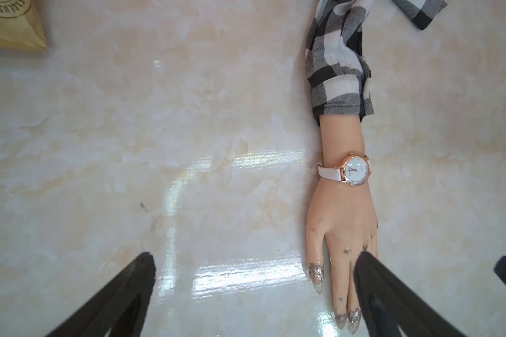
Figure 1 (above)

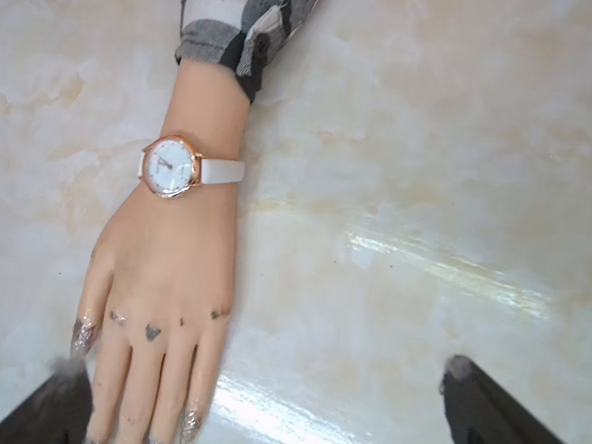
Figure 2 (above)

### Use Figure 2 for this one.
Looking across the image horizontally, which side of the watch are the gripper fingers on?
right

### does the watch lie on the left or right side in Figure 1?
right

